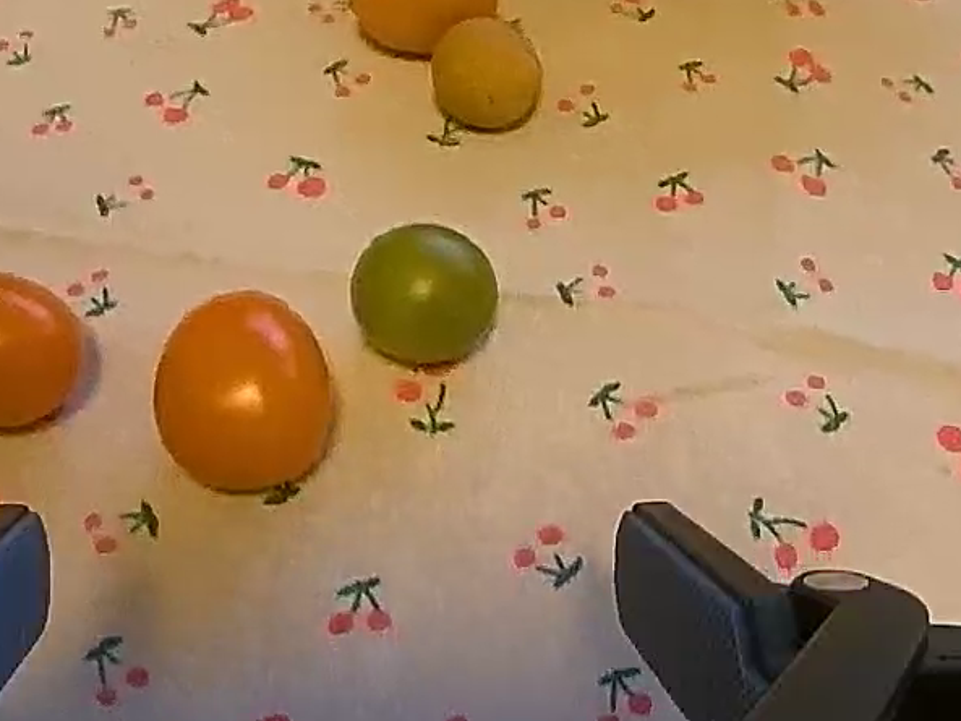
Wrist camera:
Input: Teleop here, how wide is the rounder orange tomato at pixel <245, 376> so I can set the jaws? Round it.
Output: My estimate is 3 centimeters.
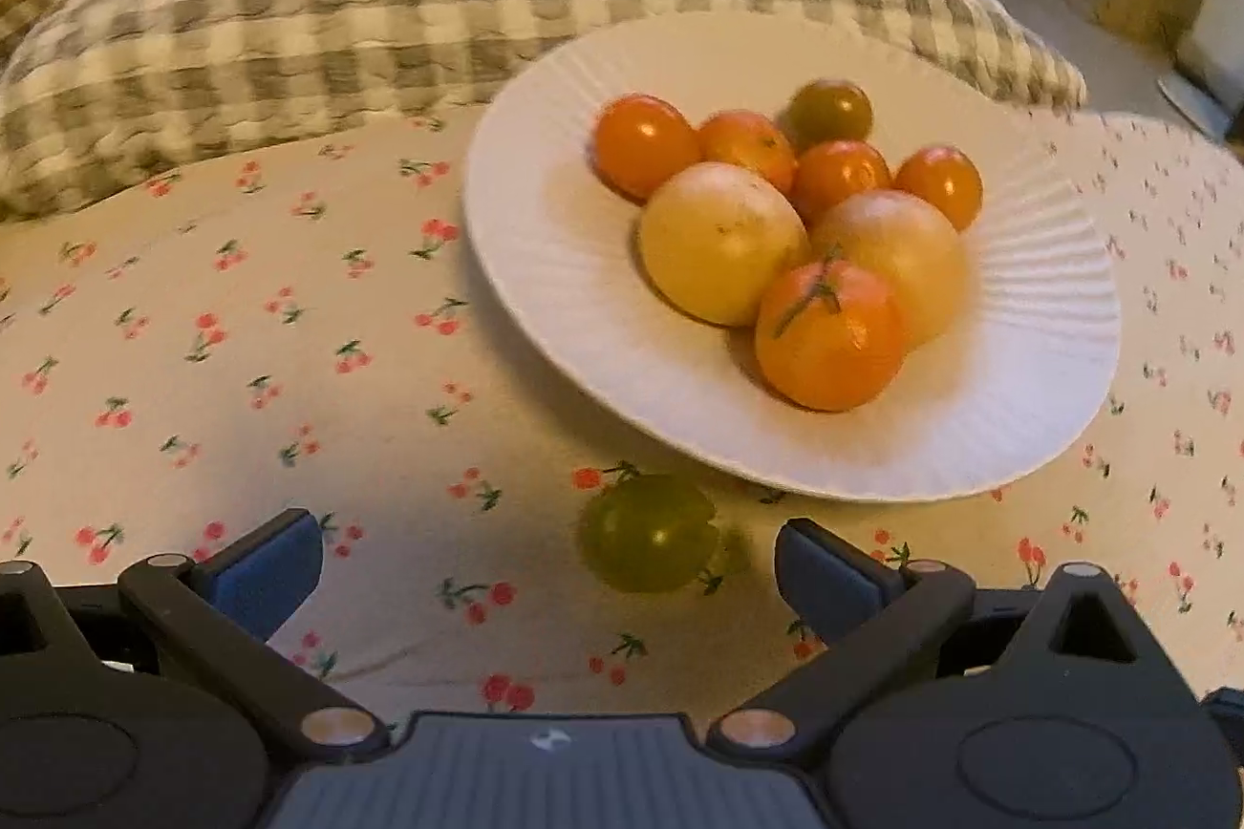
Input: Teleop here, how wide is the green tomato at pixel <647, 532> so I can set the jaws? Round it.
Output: My estimate is 3 centimeters.
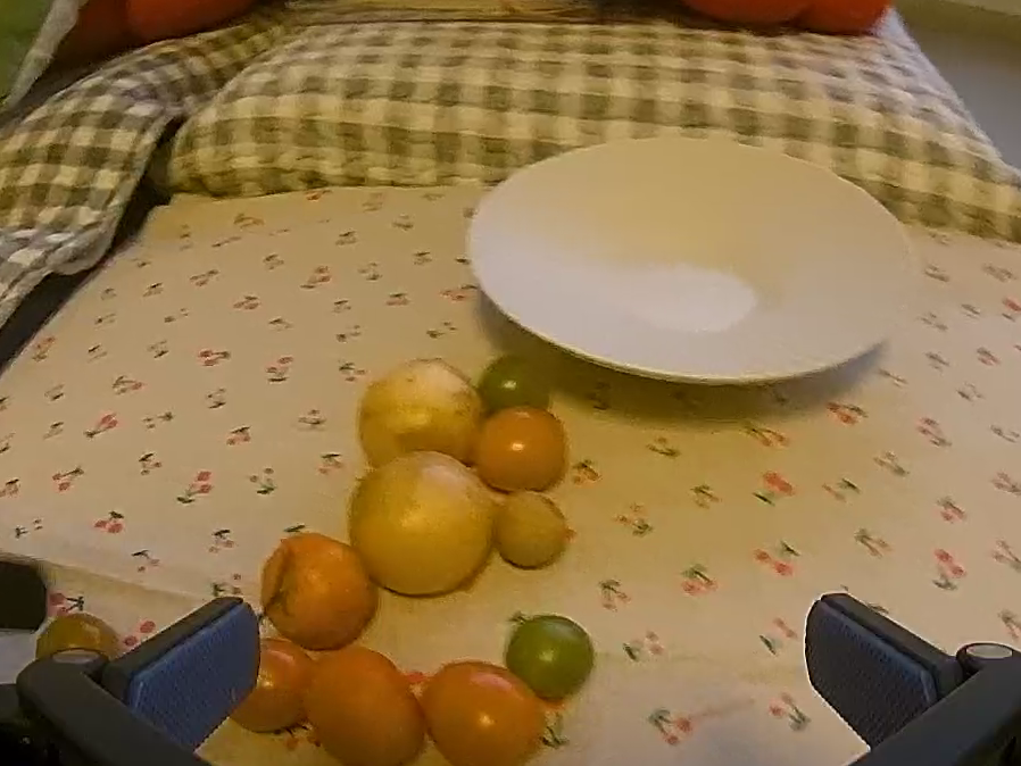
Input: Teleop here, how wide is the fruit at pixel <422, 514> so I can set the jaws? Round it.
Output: My estimate is 5 centimeters.
